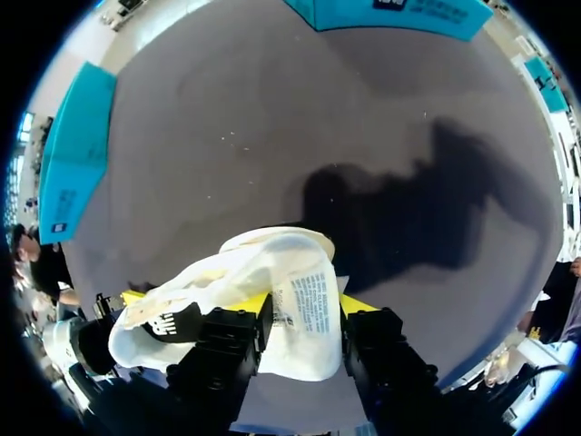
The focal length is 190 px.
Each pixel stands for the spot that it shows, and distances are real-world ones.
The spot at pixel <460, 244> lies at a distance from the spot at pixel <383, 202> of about 11.9 centimetres.
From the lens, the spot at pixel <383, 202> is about 17.4 centimetres away.
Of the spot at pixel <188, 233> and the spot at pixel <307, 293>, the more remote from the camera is the spot at pixel <188, 233>.
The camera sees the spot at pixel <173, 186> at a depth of 18.6 centimetres.
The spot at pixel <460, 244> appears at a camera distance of 17.0 centimetres.
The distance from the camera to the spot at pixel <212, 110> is 17.7 centimetres.
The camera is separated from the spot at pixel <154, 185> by 18.8 centimetres.
